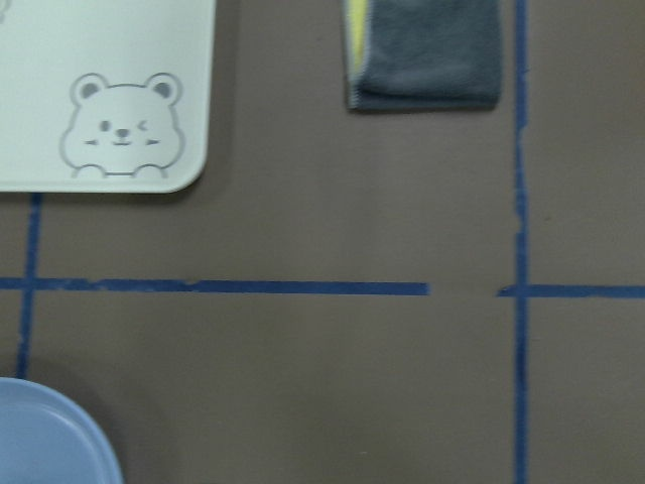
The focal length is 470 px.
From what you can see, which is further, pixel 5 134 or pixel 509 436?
pixel 5 134

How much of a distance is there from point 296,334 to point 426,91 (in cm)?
22.2

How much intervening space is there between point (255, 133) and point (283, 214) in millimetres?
72

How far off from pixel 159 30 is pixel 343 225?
22.8 centimetres

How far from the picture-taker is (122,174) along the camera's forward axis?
15.12 inches

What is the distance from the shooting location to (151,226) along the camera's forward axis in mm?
381

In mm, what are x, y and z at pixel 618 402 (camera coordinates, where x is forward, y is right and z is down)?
(356, 226, 124)

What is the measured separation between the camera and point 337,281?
0.37m

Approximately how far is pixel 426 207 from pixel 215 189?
6.81 inches

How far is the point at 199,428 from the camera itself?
0.36 metres

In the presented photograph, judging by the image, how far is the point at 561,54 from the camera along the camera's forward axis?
1.255ft

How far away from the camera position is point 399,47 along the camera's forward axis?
38.0 centimetres

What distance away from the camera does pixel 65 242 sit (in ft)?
1.25

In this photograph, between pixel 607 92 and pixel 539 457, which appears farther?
pixel 607 92

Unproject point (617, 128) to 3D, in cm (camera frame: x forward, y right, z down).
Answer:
(37.5, 23.7, -9.0)

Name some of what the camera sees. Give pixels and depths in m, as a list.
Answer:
- plate [44, 439]: 0.365 m

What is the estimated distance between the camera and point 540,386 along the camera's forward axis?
0.36m
